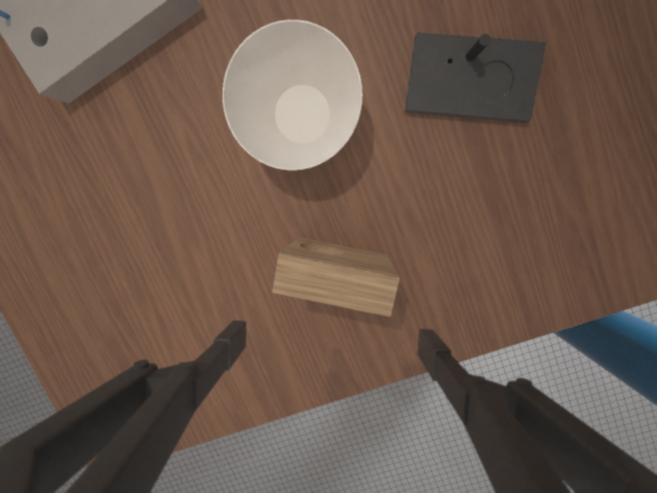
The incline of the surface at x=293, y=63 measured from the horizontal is 60°.
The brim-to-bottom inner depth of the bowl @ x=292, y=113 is 5.9 centimeters.
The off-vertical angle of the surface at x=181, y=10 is 0°.
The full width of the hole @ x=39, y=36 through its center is 1.7 centimeters.
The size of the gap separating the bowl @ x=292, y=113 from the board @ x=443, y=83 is 6.0 centimeters.
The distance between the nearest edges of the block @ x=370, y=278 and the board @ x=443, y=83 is 14.4 centimeters.
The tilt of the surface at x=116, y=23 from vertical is 90°.
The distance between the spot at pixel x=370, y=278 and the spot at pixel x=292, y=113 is 18.7 centimeters.
